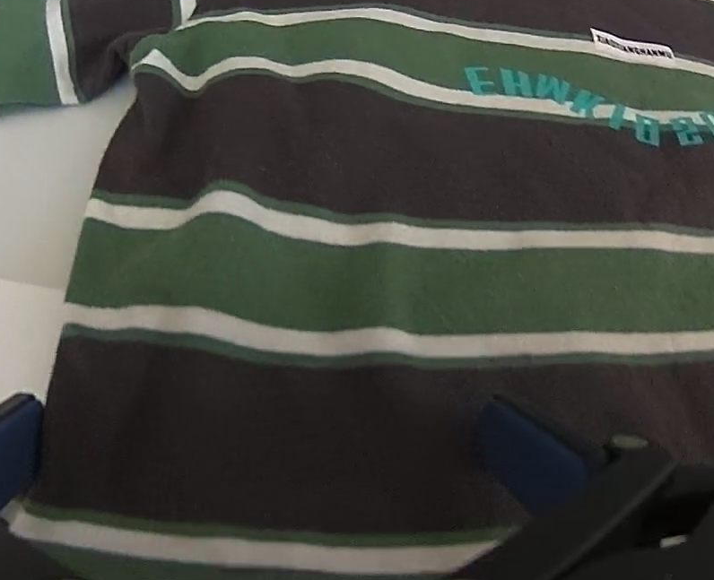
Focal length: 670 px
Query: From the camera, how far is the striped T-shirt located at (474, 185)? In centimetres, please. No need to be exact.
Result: 19
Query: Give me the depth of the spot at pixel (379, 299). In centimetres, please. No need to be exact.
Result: 17
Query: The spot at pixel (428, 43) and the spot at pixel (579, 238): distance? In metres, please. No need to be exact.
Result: 0.08
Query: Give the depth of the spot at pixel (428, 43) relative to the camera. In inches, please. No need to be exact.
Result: 9
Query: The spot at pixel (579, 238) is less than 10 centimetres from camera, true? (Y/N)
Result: N
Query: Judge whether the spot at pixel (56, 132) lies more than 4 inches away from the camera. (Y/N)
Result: Y
